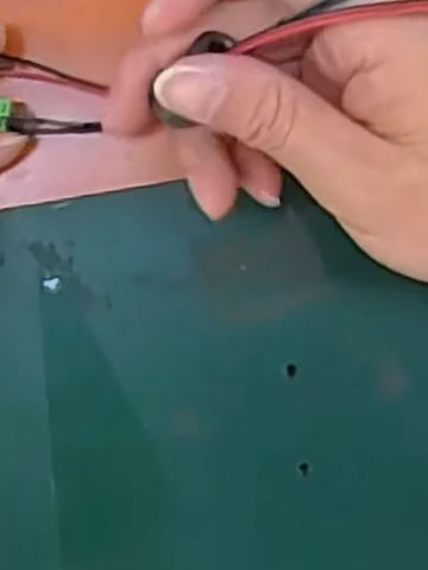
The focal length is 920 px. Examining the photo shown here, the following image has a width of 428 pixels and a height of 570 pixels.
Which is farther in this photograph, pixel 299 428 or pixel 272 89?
pixel 299 428

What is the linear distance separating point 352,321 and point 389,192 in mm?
86

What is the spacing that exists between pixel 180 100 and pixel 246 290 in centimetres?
10.3

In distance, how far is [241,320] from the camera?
328 mm

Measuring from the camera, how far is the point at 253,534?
0.34 m

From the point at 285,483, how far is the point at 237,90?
0.517ft

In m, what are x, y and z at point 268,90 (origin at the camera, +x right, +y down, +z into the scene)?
(0.014, -0.051, 0.240)

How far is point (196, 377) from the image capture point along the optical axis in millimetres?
332

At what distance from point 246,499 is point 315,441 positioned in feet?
0.11

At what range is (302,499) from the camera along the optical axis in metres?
0.34

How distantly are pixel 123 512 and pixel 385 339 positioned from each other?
11.1 centimetres

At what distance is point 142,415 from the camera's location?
33.2 cm

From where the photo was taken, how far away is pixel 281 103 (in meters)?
0.24

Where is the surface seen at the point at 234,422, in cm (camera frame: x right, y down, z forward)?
(0.7, 4.8, 33.6)

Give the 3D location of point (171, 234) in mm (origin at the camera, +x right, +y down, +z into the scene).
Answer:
(-15, -18, 322)

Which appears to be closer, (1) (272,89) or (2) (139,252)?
(1) (272,89)

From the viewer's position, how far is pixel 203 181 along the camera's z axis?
10.73 inches

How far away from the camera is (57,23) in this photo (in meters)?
0.30

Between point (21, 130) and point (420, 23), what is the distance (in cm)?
13.8

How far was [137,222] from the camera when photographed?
32.0 centimetres
